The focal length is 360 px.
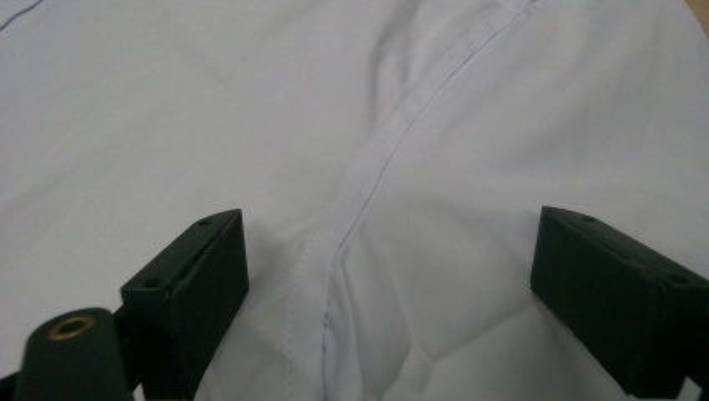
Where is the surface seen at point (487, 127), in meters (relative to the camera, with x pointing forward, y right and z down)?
(0.123, 0.045, -0.025)

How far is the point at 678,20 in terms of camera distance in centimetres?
14.0

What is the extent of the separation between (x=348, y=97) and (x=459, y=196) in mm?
54

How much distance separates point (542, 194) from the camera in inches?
3.93

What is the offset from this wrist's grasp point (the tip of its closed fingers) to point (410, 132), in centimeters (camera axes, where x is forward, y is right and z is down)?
(1.1, 1.0, -3.0)

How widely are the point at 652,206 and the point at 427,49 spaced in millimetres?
93

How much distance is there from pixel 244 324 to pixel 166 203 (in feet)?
0.17

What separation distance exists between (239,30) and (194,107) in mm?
43

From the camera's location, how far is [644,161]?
0.388 feet

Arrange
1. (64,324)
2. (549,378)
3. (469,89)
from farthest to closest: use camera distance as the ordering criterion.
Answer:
(469,89), (549,378), (64,324)

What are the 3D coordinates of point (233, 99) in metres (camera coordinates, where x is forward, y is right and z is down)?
(0.134, -0.044, -0.037)

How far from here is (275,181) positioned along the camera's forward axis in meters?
0.12

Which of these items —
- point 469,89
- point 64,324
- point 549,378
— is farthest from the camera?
point 469,89

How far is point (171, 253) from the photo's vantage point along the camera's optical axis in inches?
2.70

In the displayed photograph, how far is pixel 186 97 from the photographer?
13.5 cm

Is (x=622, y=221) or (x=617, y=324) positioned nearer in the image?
(x=617, y=324)

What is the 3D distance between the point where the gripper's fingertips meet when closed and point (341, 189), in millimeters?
16

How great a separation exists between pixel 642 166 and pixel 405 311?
96mm

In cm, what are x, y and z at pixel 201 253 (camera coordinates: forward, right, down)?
(7.0, -2.9, 1.0)

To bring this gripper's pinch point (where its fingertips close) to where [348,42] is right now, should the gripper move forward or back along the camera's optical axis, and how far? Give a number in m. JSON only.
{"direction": "forward", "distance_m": 0.032}

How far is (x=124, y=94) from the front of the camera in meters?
0.14

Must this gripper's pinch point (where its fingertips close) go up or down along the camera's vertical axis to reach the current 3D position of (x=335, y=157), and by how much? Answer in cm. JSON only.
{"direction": "up", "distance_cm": 2.1}

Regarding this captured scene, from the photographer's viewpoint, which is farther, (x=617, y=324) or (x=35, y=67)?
(x=35, y=67)

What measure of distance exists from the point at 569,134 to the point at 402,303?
0.277 ft

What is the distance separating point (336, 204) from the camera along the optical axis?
0.365 feet

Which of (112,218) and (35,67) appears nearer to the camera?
(112,218)

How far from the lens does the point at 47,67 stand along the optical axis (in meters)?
0.14
